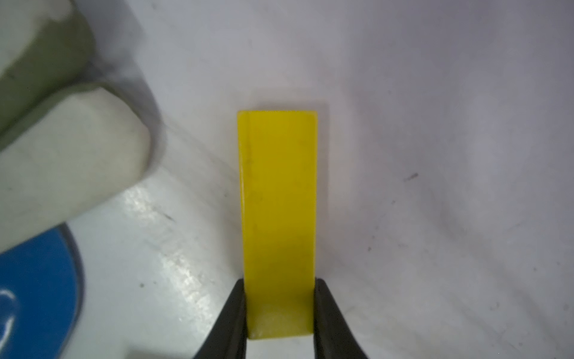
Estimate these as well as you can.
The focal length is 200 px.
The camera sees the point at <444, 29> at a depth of 9 centimeters.
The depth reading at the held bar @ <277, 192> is 8 centimeters.
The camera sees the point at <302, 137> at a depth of 7 centimeters.
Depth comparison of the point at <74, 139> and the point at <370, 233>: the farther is the point at <370, 233>.
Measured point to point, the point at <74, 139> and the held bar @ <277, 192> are 7 centimeters apart.
